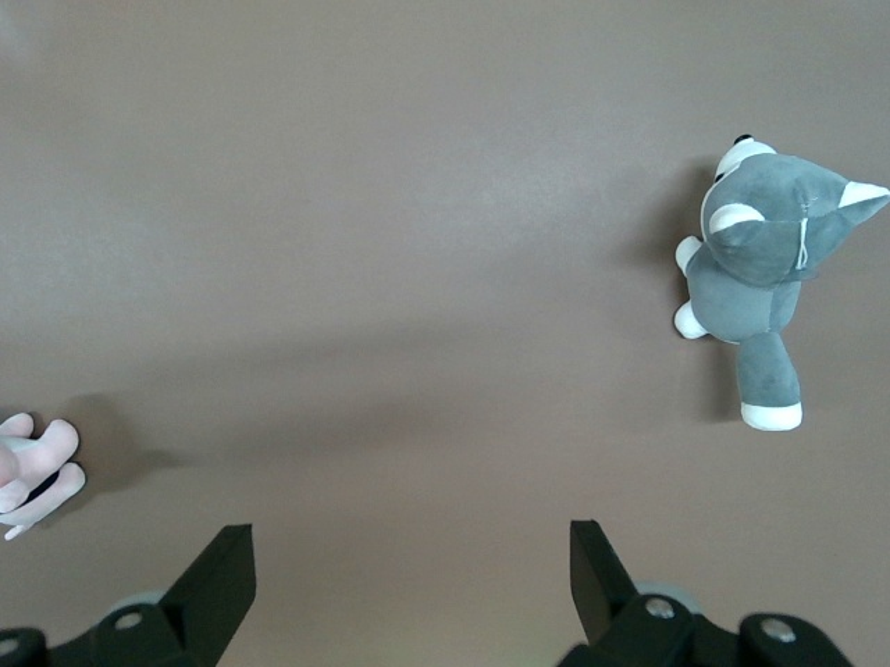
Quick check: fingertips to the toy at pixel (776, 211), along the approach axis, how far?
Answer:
28.4 cm.
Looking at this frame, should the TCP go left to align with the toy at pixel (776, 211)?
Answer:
No.
